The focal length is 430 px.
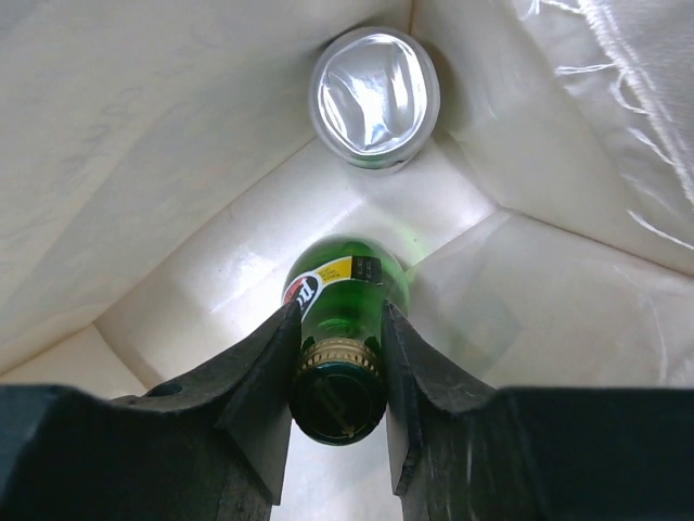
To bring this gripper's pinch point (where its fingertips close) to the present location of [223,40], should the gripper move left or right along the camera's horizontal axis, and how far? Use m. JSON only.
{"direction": "left", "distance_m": 0.036}

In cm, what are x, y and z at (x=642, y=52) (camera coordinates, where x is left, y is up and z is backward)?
(-5.7, 4.1, -8.4)

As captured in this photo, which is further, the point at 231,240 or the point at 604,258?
the point at 231,240

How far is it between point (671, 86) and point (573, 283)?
8.6cm

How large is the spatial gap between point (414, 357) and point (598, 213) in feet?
0.311

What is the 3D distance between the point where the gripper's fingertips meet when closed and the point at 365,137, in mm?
73

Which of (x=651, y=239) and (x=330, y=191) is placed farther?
(x=330, y=191)

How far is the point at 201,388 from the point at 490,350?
13.4 cm

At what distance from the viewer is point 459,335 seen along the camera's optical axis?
0.215m

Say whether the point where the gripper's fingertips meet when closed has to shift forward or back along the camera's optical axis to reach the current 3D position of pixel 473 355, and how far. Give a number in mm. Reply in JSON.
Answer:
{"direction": "forward", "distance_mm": 37}

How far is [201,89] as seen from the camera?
0.157 metres

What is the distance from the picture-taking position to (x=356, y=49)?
0.553ft

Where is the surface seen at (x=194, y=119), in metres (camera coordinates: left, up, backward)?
(0.068, 0.058, -0.178)

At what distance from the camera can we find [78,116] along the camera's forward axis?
0.399 ft

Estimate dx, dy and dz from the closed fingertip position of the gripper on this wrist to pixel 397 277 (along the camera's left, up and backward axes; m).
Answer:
(-0.024, 0.010, -0.037)

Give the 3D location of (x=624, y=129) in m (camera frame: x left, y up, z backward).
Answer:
(-0.063, 0.030, -0.099)

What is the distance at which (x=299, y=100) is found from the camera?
23.1 centimetres

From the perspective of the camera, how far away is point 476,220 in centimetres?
32.1

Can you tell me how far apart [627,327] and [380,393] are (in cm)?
11.1

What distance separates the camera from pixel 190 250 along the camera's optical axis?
1.076 ft

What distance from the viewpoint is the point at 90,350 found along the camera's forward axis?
312mm

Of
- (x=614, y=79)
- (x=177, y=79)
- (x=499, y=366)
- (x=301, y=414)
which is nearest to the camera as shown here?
(x=301, y=414)

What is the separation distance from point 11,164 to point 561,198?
18.7 centimetres

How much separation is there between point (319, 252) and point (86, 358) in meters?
0.226

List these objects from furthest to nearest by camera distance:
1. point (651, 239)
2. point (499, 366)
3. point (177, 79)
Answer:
1. point (499, 366)
2. point (177, 79)
3. point (651, 239)

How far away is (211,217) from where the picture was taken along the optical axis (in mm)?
324

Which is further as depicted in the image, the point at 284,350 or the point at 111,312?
the point at 111,312
